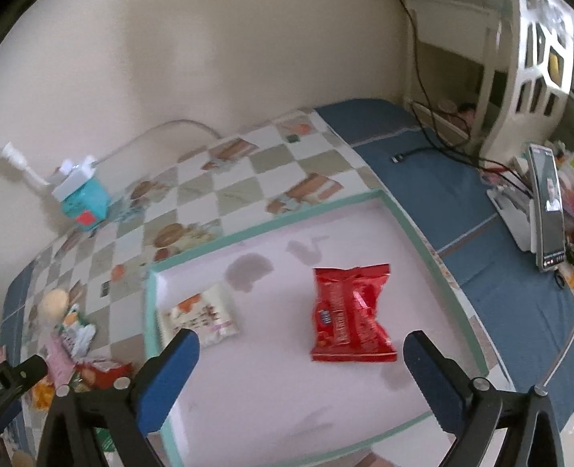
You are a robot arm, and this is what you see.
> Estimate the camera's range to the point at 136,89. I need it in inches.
~12.5 inches
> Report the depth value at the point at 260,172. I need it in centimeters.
~35.9 centimeters
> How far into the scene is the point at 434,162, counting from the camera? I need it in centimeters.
~31.9 centimeters
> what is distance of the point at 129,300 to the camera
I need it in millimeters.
~267 millimeters
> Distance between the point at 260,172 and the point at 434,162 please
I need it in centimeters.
~26.7 centimeters
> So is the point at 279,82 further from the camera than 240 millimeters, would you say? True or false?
true
